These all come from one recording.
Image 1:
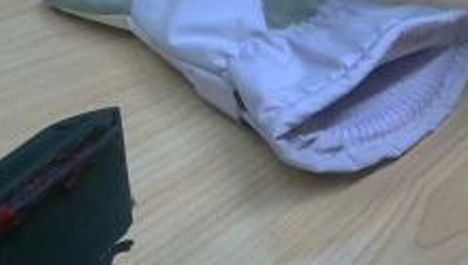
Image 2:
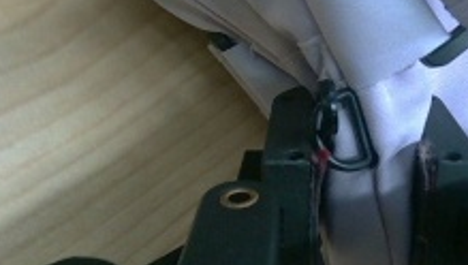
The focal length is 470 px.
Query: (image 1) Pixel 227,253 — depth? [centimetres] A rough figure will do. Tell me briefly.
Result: 15cm or so.
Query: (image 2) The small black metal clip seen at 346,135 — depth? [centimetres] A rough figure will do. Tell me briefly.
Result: About 8cm.
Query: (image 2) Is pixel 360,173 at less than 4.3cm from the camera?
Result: No.
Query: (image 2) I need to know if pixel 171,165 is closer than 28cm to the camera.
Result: Yes.
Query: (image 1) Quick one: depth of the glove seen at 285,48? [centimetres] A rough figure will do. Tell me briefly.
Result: 18cm from the camera.
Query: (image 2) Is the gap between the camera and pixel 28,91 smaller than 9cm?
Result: No.
